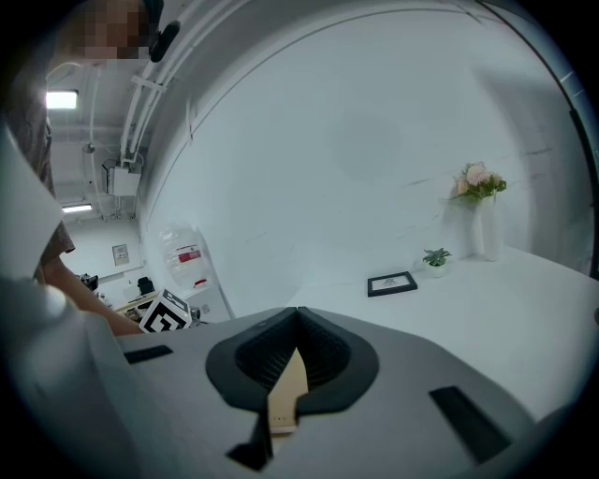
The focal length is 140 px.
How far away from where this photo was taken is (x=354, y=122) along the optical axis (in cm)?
44.2

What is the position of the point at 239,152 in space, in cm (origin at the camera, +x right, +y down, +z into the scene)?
(-34.3, -49.1, 71.4)

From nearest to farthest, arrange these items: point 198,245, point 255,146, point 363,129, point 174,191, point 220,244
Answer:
1. point 363,129
2. point 255,146
3. point 220,244
4. point 198,245
5. point 174,191

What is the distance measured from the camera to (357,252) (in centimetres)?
51.6

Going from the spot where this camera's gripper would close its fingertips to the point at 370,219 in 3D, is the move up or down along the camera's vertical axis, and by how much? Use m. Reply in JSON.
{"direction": "up", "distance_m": 0.115}

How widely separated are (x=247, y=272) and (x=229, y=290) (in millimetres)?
291

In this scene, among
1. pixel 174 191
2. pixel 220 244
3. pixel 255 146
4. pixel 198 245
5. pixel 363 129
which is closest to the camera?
pixel 363 129

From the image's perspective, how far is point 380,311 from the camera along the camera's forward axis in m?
0.319

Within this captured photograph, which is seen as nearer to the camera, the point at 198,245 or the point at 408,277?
the point at 408,277

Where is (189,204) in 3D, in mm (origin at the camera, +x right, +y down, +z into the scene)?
(-967, -285, 1058)

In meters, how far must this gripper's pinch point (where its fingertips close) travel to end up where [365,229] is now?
0.470

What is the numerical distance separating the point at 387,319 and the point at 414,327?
70 mm

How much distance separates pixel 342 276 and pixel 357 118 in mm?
643

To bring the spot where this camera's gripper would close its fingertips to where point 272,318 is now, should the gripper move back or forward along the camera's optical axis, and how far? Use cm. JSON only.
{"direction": "back", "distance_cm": 2.1}

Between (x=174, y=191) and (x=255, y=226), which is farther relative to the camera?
(x=174, y=191)

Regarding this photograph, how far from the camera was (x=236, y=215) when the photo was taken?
777mm

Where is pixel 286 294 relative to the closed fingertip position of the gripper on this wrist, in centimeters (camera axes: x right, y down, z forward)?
(-5.2, 24.4, 58.7)

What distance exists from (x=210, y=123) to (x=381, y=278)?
1.495 metres

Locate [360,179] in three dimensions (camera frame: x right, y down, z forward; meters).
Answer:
(0.229, -0.211, 0.473)

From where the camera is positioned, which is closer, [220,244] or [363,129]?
[363,129]

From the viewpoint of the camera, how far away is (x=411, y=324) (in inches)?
9.08

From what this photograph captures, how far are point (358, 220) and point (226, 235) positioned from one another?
0.763 meters

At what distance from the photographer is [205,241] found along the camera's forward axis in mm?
988

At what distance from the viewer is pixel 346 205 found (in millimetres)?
509

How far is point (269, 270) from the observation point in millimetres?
723

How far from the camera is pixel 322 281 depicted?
59.8 centimetres

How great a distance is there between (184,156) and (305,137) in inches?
51.66
